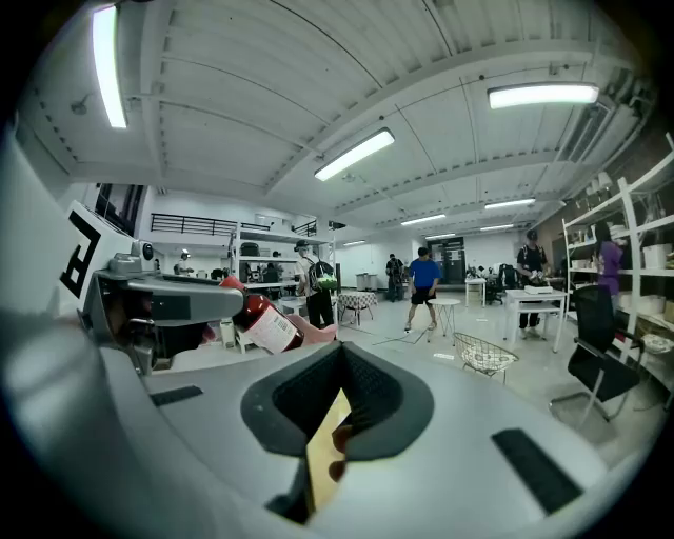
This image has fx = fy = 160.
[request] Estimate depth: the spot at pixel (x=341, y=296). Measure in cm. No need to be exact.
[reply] 373 centimeters
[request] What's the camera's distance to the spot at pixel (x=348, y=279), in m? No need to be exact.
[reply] 6.03 meters
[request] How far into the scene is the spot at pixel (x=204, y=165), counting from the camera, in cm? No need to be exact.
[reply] 193 centimeters
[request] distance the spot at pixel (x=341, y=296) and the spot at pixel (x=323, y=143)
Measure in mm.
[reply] 3044 millimeters
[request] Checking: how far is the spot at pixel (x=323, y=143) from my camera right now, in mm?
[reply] 1651 millimeters
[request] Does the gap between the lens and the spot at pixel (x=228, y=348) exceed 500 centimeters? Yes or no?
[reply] No
